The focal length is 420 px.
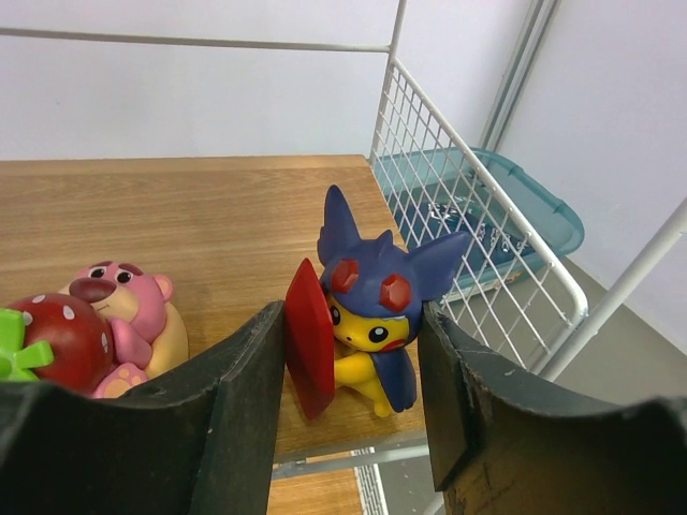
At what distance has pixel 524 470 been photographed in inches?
2.24

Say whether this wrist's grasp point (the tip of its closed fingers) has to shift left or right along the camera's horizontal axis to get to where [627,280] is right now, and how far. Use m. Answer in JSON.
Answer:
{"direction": "right", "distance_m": 0.066}

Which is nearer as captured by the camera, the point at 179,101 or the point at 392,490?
the point at 392,490

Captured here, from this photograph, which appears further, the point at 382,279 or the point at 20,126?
the point at 20,126

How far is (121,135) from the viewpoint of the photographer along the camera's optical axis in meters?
0.488

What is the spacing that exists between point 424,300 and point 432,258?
0.014 m

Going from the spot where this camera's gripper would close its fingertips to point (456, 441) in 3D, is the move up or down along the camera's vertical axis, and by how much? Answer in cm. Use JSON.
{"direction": "down", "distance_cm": 1.9}

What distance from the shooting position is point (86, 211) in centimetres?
21.5

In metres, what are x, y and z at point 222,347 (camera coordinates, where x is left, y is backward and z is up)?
(0.031, -0.101, -0.022)

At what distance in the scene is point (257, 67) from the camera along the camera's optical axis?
19.94 inches

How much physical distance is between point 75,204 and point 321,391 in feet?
0.587

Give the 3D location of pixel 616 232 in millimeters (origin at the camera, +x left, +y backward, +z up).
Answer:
(-403, -626, 39)

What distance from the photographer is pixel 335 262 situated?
130 mm

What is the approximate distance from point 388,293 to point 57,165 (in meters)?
0.226

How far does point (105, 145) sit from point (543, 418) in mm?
556

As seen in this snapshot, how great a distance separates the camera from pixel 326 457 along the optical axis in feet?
0.495

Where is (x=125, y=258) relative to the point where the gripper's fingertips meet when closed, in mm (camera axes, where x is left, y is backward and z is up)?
(106, -46, 19)

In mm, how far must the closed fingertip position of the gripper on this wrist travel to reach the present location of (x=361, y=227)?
88

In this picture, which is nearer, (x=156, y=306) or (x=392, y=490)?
(x=156, y=306)

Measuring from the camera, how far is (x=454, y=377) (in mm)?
88

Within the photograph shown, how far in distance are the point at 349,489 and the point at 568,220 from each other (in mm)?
445

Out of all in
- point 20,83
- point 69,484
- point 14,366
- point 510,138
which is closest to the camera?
point 69,484

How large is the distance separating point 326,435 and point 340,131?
53.7cm

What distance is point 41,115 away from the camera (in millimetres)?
438

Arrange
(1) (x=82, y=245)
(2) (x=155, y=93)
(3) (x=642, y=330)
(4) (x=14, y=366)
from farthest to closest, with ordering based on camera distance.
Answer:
(3) (x=642, y=330)
(2) (x=155, y=93)
(1) (x=82, y=245)
(4) (x=14, y=366)

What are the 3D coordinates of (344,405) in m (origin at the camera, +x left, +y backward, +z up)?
(0.002, -0.155, -0.054)

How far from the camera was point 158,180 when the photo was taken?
9.46 inches
